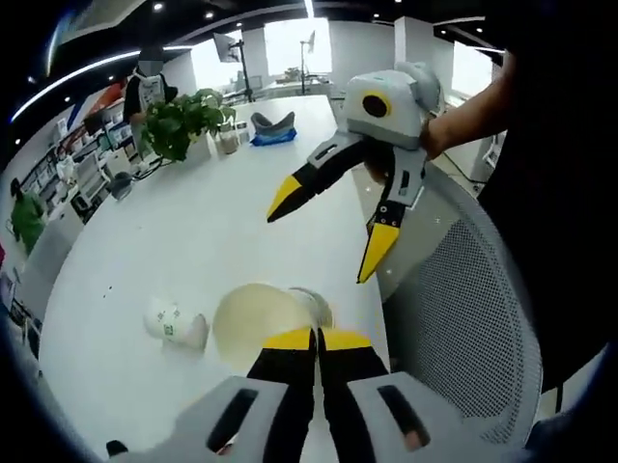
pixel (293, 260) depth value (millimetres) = 351
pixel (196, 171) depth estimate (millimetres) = 639
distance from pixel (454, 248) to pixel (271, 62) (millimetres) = 5649
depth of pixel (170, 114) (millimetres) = 487
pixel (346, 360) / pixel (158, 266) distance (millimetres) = 449
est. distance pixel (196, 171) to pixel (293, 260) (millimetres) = 557
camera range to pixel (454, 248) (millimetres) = 241
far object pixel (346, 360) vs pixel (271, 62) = pixel (271, 62)
